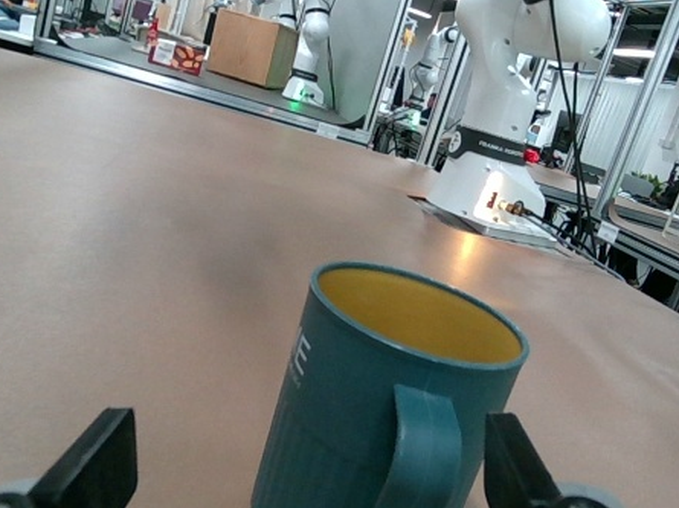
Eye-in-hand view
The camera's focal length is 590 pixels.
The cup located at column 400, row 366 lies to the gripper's right.
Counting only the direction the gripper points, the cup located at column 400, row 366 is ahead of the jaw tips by 1.1 centimetres.
